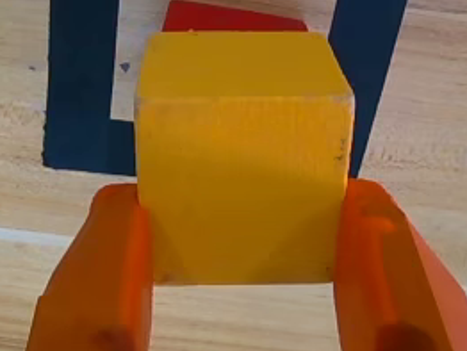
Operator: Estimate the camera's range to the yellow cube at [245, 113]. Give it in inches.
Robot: ~5in
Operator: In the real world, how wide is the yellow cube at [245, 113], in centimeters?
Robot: ~4cm
